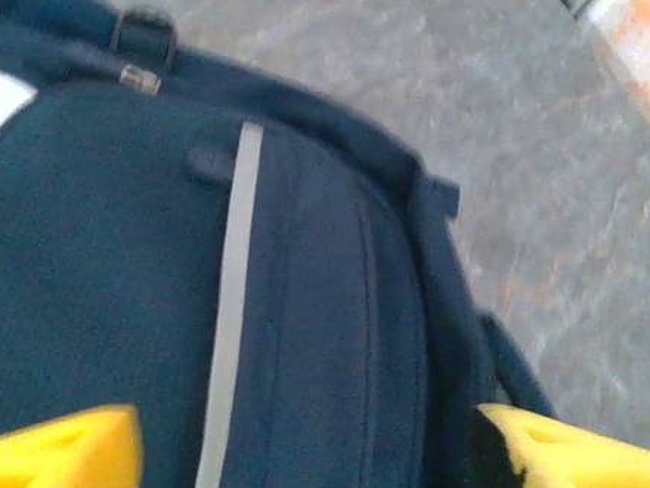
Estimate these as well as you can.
### How far is the spot at pixel (98, 58) from where the picture was taken?
283 mm

### Is the spot at pixel (305, 466) farther from the camera than the spot at pixel (618, 330), or is it the other way around?
the spot at pixel (618, 330)

### How far does the spot at pixel (179, 389) lie from the point of view of this shot?
201 mm

### Depth check: is the spot at pixel (74, 95) in front of the spot at pixel (479, 139) from the camera's point of view? Reply YES or NO.
YES

### Is the gap between the camera and the spot at pixel (310, 266) smaller than 350 mm? Reply YES or NO.
YES

